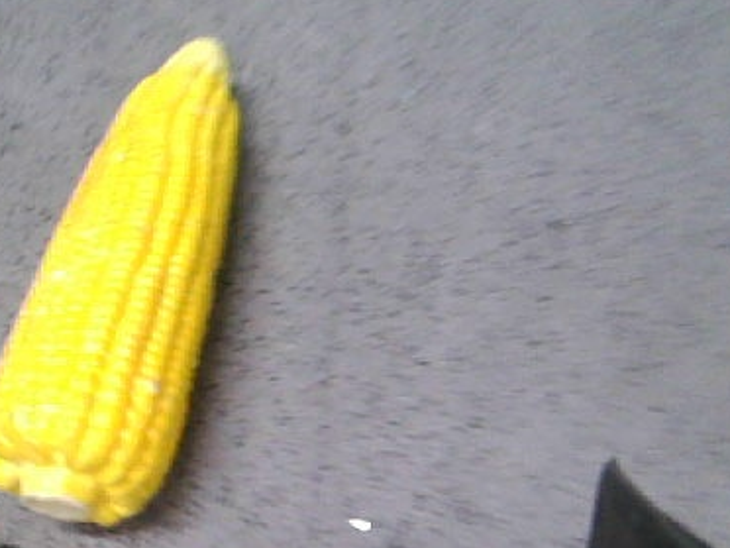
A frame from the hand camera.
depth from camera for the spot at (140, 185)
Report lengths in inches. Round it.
Estimated at 11 in.
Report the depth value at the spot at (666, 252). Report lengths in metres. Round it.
0.34 m.
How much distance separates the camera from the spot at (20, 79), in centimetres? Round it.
Estimated at 37 cm.
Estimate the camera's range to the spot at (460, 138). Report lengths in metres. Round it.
It's about 0.37 m away.
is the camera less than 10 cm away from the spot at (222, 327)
no
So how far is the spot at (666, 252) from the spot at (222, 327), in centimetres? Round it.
Roughly 16 cm in a straight line.
